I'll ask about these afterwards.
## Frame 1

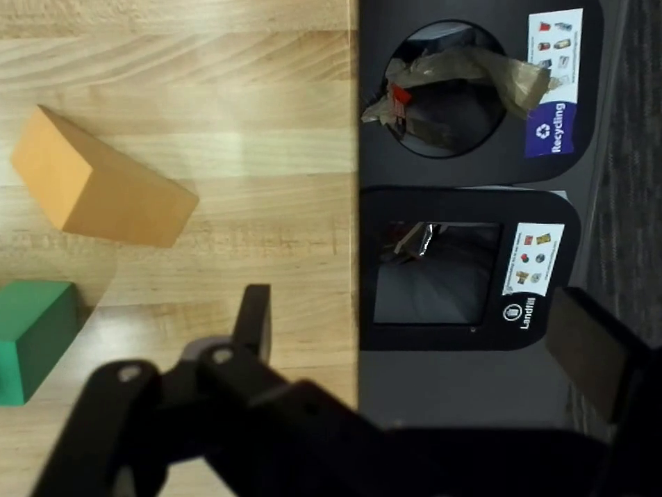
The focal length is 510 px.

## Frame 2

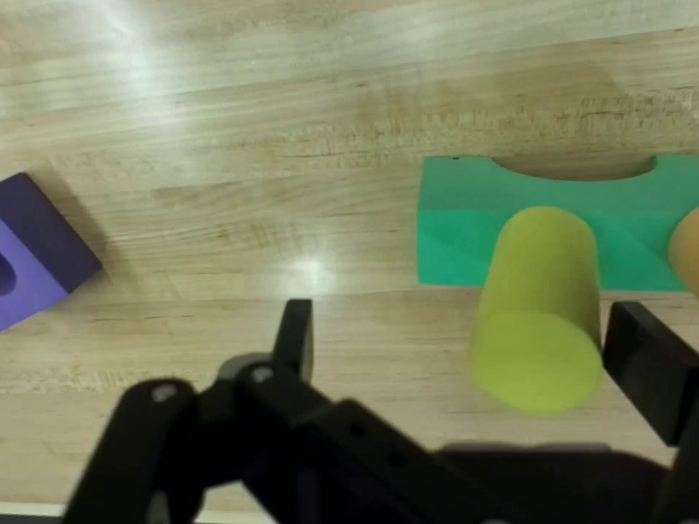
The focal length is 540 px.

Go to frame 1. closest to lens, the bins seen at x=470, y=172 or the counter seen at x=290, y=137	counter
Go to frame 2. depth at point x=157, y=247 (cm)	34.4
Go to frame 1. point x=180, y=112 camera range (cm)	28.7
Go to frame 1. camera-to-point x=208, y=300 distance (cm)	32.4
